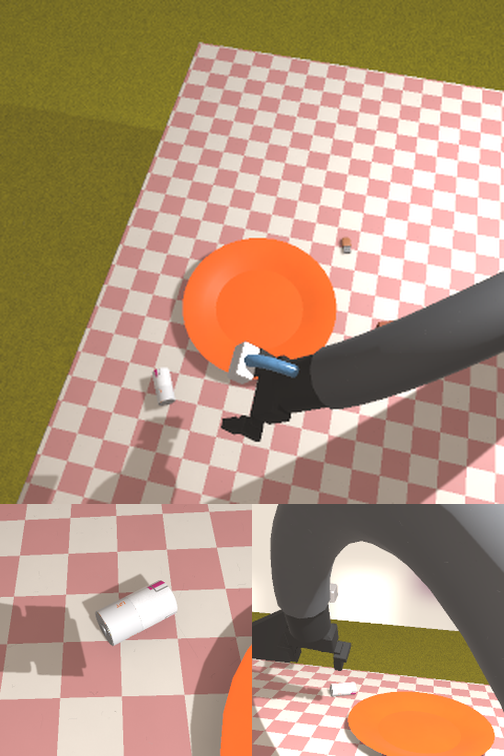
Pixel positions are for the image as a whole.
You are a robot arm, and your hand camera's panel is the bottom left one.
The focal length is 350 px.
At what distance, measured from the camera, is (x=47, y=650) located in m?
0.239

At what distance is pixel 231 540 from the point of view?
28.4cm

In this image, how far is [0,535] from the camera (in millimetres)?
289

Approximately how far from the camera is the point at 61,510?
0.989ft

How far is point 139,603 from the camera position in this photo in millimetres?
226

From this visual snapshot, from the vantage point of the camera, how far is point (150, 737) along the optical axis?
0.698ft

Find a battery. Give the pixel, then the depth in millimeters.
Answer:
(136, 612), 225 millimeters
